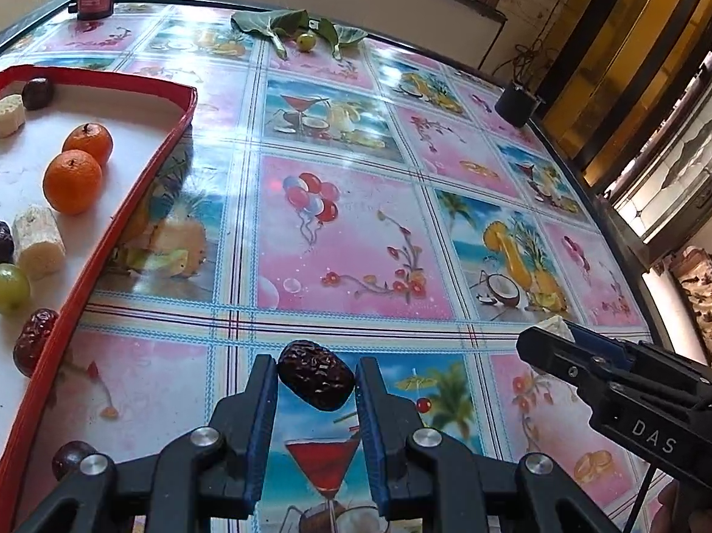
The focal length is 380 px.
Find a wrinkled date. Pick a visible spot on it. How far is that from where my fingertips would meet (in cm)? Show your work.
Where the fingertips would meet: at (315, 367), depth ~ 13.1 cm
Wrinkled date: at (308, 369), depth ~ 11.4 cm
Forward = object depth - fingertip depth = 11.4 - 13.1 = -1.7 cm
Right of the fingertips ~ -0.2 cm
Down from the fingertips ~ -0.4 cm
Straight-line distance = sqrt(forward**2 + right**2 + down**2) = sqrt((-1.7)**2 + (-0.2)**2 + (-0.4)**2) = 1.8 cm
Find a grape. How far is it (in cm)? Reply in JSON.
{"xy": [7, 287], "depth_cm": 12.4}
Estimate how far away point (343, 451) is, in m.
0.151
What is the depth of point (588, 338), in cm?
16.7
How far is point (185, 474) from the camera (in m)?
0.063
